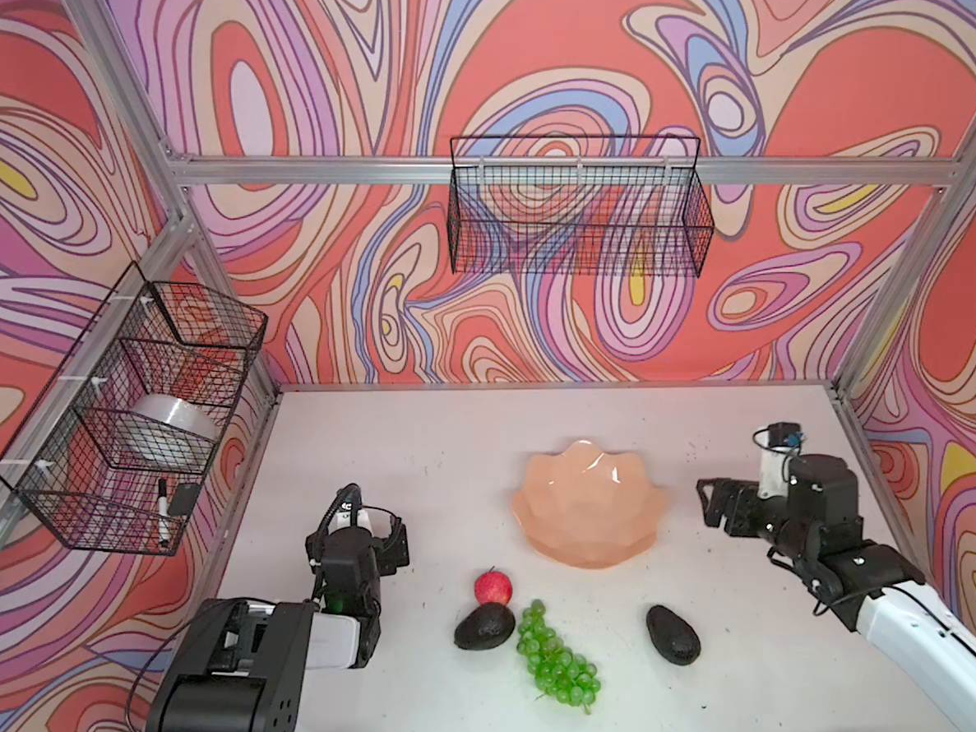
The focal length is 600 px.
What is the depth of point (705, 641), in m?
0.892
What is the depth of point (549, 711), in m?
0.827
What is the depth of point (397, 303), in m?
1.127
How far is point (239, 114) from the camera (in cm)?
86.9
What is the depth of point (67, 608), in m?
0.727
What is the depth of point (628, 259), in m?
1.072
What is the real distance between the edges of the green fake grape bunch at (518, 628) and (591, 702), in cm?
14.3
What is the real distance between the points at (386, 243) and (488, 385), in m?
0.366
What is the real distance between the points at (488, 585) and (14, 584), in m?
0.558
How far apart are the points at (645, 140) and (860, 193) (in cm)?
37.2
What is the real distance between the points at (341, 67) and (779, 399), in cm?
99.2
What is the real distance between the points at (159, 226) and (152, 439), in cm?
39.7
